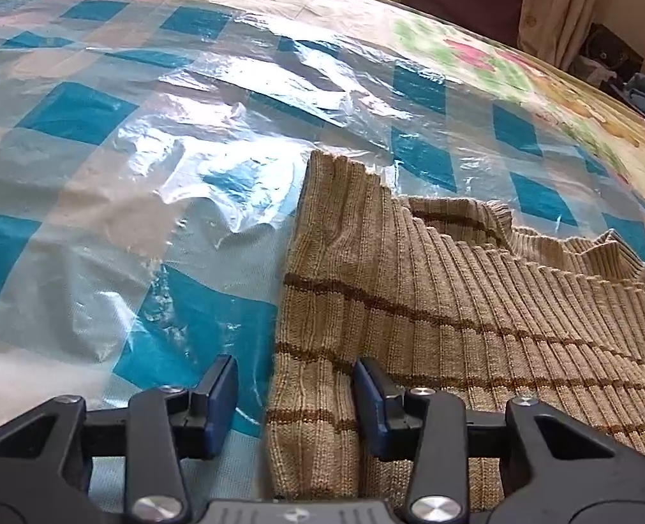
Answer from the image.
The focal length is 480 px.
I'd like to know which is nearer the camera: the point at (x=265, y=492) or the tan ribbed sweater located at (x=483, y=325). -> It's the point at (x=265, y=492).
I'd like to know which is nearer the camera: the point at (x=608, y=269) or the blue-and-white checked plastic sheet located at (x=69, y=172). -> It's the blue-and-white checked plastic sheet located at (x=69, y=172).
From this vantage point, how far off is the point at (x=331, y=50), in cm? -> Maybe 42.1 centimetres.
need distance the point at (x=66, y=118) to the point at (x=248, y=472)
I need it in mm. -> Estimated: 206 millimetres.
